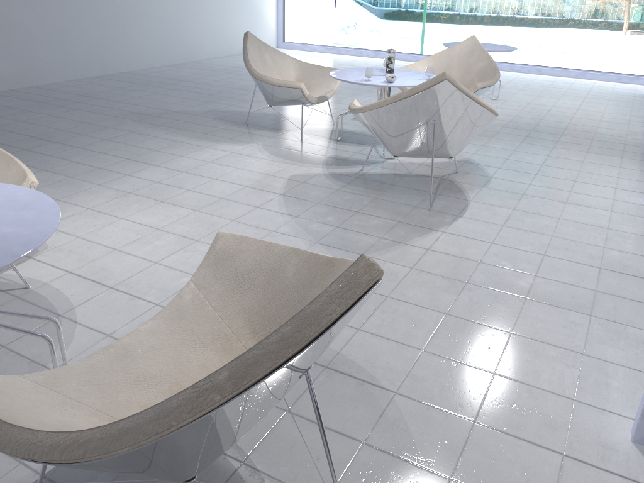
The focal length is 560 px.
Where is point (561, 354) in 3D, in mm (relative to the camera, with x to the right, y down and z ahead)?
(850, 400, 1976)

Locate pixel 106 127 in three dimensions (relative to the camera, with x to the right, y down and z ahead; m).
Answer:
(-1.78, -0.94, 4.61)

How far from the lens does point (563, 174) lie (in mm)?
3863

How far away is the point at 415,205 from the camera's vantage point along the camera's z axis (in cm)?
324

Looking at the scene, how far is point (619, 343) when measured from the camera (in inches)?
80.6

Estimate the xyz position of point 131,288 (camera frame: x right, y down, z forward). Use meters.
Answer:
(-0.78, 0.19, 2.29)

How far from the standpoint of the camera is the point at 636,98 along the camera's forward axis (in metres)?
6.64

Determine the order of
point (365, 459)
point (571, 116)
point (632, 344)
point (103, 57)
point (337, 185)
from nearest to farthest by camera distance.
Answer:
point (365, 459) → point (632, 344) → point (337, 185) → point (571, 116) → point (103, 57)

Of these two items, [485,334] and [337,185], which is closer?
[485,334]

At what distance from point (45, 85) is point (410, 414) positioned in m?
5.98

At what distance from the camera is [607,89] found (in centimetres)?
715

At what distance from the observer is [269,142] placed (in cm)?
435

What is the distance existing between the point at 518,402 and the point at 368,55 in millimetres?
8353

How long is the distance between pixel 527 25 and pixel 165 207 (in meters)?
8.46

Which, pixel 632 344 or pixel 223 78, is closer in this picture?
pixel 632 344

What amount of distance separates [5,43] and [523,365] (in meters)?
6.02

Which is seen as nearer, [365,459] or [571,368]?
[365,459]

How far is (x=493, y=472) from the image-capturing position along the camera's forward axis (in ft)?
4.88

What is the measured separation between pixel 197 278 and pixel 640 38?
951 centimetres

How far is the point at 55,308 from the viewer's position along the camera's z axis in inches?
84.0

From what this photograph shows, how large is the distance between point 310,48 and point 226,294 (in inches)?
350

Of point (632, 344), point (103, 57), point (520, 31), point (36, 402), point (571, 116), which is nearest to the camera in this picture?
point (36, 402)

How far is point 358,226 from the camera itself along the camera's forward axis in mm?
2932
